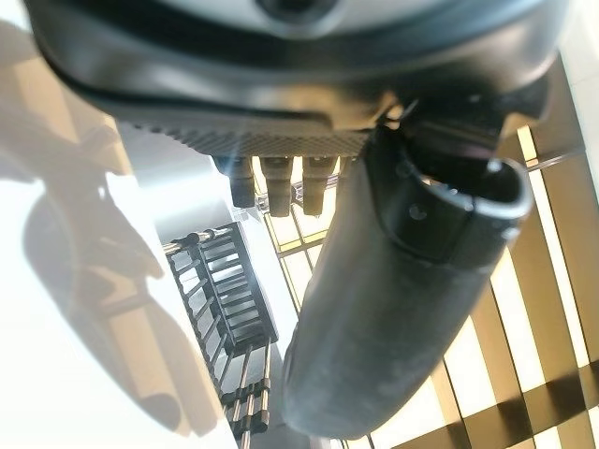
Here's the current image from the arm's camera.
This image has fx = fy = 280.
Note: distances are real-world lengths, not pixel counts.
**How much distance lies between the spot at (x=68, y=289) and the spot at (x=360, y=356), point to point?**
Around 3.3 inches

**What's the camera's distance to the spot at (x=365, y=321)?**
Around 2.4 inches

**How far away from the viewer does the spot at (x=243, y=145) sit?**
Around 3.1 inches

**Estimate the camera's range to the spot at (x=130, y=430).**
Around 3.4 inches

